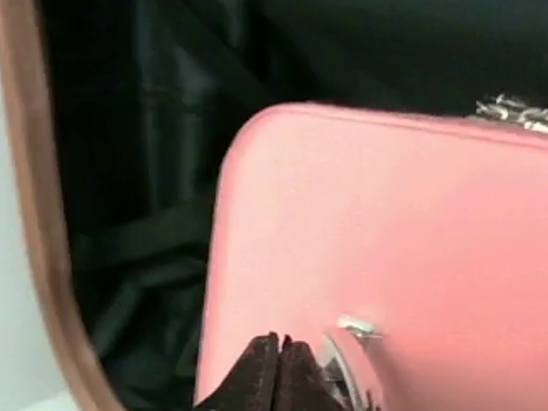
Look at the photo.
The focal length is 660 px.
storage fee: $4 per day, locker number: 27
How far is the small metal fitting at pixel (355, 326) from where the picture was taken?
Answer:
0.162 meters
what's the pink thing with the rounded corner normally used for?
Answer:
it looks like a case or bag, so it's normally for holding and carrying things.
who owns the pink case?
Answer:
can't tell from the photo
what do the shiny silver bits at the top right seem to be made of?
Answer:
metal, by the look of it
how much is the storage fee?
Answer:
the storage fee is $4 per day.
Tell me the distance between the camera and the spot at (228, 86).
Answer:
0.367 meters
